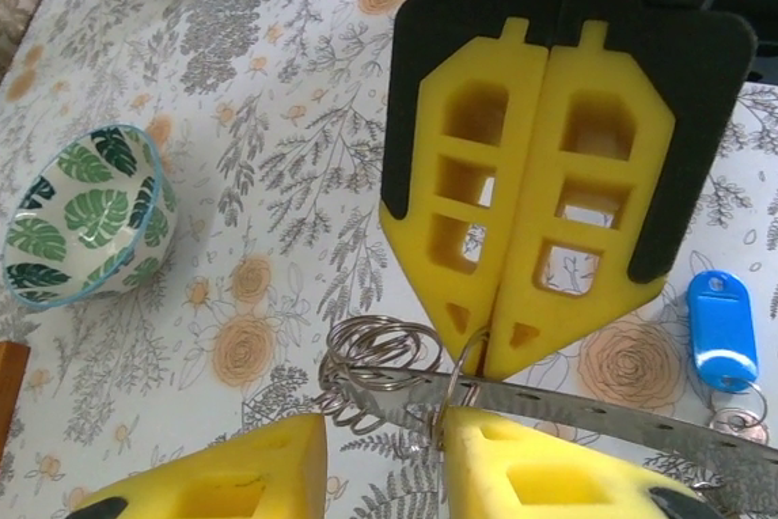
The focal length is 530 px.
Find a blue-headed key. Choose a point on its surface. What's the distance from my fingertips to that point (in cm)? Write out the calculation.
Where the fingertips would meet: at (385, 436), depth: about 9.4 cm
Blue-headed key: at (721, 332), depth: about 20.1 cm
Forward = object depth - fingertip depth = 20.1 - 9.4 = 10.7 cm
Right of the fingertips: about 13.1 cm
Down from the fingertips: about 0.0 cm
Distance = sqrt(forward^2 + right^2 + down^2) = sqrt(10.7^2 + 13.1^2 + 0.0^2) = 16.9 cm
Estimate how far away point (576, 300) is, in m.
0.088
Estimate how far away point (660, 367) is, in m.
0.211
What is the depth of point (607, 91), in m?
0.077
